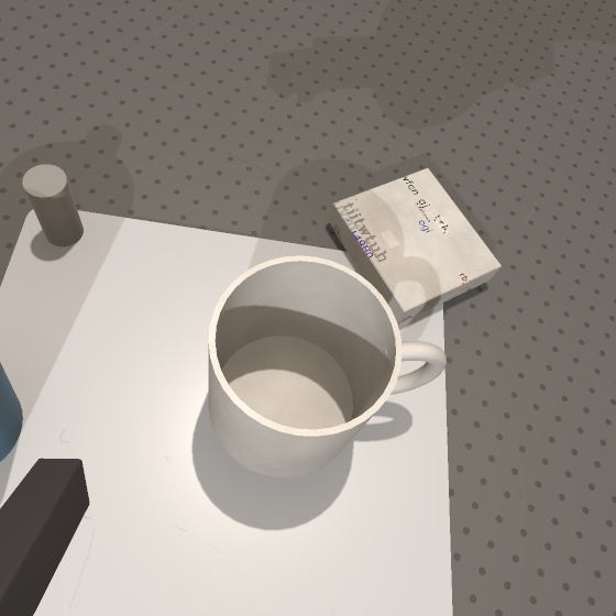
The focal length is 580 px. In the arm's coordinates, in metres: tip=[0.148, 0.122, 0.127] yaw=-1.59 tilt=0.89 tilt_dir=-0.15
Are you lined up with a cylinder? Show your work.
Cylinder: pixel (53, 205)
Spot straight below the gripper: (263, 559)
Gap right in the image ≈ -0.137 m
Gap up in the image ≈ 0.184 m
Image right, in the arm's axes = (cos(yaw), sin(yaw)) = (cos(-1.59), sin(-1.59)) = (-0.019, -1.000)
Image up, in the arm's axes = (-sin(yaw), cos(yaw)) = (1.000, -0.019)
Move = gap right × image right + gap up × image up = -0.137 × (-0.019, -1.000) + 0.184 × (1.000, -0.019) = (0.187, 0.134) m
New position = tip + move = (0.148, 0.122) + (0.187, 0.134) = (0.335, 0.256) m
Distance to move = √(0.187² + 0.134²) = 0.230 m
Lined up (within 0.02 m)? 0.230 ≥ 0.02, so no
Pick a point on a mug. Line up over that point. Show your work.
Mug: pixel (304, 363)
Spot straight below the gripper: (263, 559)
Gap right in the image ≈ 0.020 m
Gap up in the image ≈ 0.112 m
Image right, in the arm's axes = (cos(yaw), sin(yaw)) = (cos(-1.59), sin(-1.59)) = (-0.019, -1.000)
Image up, in the arm's axes = (-sin(yaw), cos(yaw)) = (1.000, -0.019)
Move = gap right × image right + gap up × image up = 0.020 × (-0.019, -1.000) + 0.112 × (1.000, -0.019) = (0.112, -0.022) m
New position = tip + move = (0.148, 0.122) + (0.112, -0.022) = (0.260, 0.100) m
Distance to move = √(0.112² + (-0.022)²) = 0.114 m
Already lined up (within 0.02 m)? 0.114 ≥ 0.02, so no
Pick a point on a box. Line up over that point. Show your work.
Box: pixel (413, 243)
Spot straight below the gripper: (263, 559)
Gap right in the image ≈ 0.090 m
Gap up in the image ≈ 0.198 m
Image right, in the arm's axes = (cos(yaw), sin(yaw)) = (cos(-1.59), sin(-1.59)) = (-0.019, -1.000)
Image up, in the arm's axes = (-sin(yaw), cos(yaw)) = (1.000, -0.019)
Move = gap right × image right + gap up × image up = 0.090 × (-0.019, -1.000) + 0.198 × (1.000, -0.019) = (0.196, -0.094) m
New position = tip + move = (0.148, 0.122) + (0.196, -0.094) = (0.344, 0.028) m
Distance to move = √(0.196² + (-0.094)²) = 0.217 m
Already lined up (within 0.02 m)? 0.217 ≥ 0.02, so no
